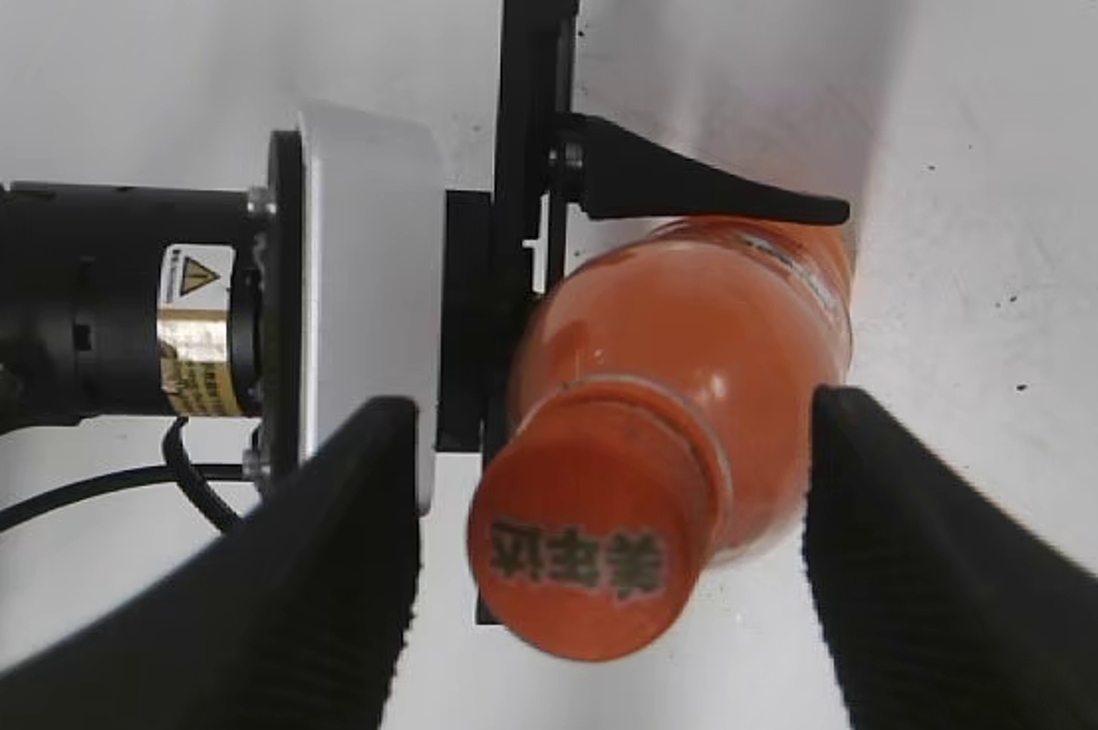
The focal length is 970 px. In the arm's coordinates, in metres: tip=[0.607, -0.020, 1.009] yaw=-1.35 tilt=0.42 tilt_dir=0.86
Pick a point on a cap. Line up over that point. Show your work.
Cap: pixel (584, 548)
Where the gripper would land: (614, 469)
Offset right in the picture ≈ -0.001 m
Offset up in the picture ≈ -0.006 m
Picture right, in the arm's axes = (cos(yaw), sin(yaw)) = (cos(-1.35), sin(-1.35)) = (0.219, -0.976)
Picture up, in the arm's axes = (-sin(yaw), cos(yaw)) = (0.976, 0.219)
Move = offset right · picture right + offset up · picture up = -0.001 · (0.219, -0.976) + (-0.006) · (0.976, 0.219) = (-0.006, 0.000) m
Goal = tip + move = (0.607, -0.020) + (-0.006, 0.000) = (0.601, -0.020) m
Distance to move = √((-0.006)² + 0.000²) = 0.006 m
Lined up already (within 0.02 m)? 0.006 < 0.02, so yes
